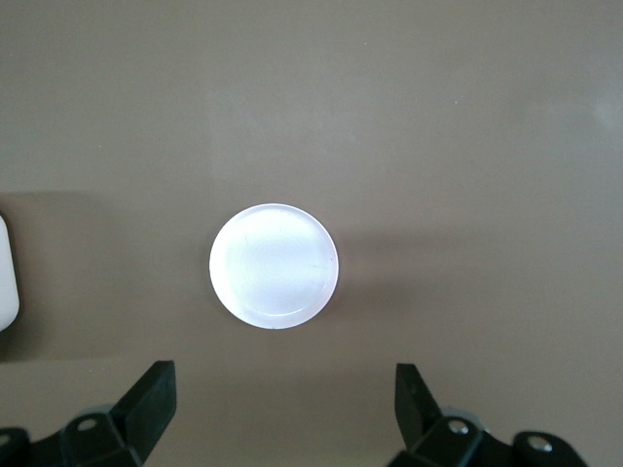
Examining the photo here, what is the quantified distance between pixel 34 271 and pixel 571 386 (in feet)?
2.780

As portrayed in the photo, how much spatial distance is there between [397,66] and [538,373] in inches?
20.18

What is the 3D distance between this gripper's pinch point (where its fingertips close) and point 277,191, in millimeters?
401

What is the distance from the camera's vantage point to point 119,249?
55.6 cm

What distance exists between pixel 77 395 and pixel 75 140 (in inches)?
15.56

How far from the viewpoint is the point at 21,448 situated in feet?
0.317

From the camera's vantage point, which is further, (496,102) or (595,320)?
(595,320)

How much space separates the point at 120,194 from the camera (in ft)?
1.783

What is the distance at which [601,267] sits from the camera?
22.07 inches

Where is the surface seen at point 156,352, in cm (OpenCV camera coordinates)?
(-24.4, 18.2, 58.1)

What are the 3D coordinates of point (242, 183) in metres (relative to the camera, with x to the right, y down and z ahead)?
(-0.102, -0.075, 0.542)

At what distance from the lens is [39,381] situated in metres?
0.587

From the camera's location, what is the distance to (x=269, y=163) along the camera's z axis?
0.538 meters

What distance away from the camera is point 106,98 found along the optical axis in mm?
523

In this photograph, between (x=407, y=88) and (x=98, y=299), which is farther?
(x=98, y=299)

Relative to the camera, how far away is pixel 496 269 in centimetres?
56.1

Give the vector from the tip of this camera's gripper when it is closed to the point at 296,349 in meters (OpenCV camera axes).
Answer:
(-0.016, 0.116, 0.416)

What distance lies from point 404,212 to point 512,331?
0.828 ft

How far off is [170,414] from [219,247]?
409mm

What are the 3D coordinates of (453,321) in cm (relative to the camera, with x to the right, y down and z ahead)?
(21.2, 13.2, 57.3)

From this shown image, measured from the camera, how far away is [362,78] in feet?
1.708

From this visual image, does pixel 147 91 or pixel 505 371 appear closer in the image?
pixel 147 91

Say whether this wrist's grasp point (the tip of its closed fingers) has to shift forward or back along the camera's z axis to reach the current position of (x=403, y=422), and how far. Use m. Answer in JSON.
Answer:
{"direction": "back", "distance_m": 0.029}

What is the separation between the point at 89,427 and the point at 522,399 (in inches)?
25.96

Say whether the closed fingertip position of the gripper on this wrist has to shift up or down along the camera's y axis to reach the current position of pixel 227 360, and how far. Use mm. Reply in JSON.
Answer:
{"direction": "down", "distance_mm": 134}
